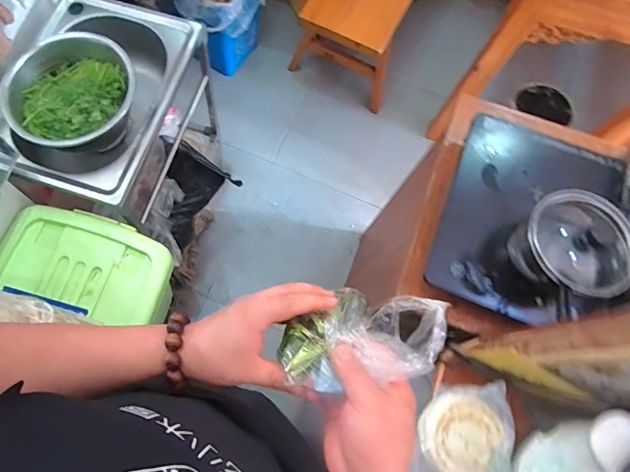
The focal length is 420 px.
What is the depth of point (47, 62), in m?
0.848
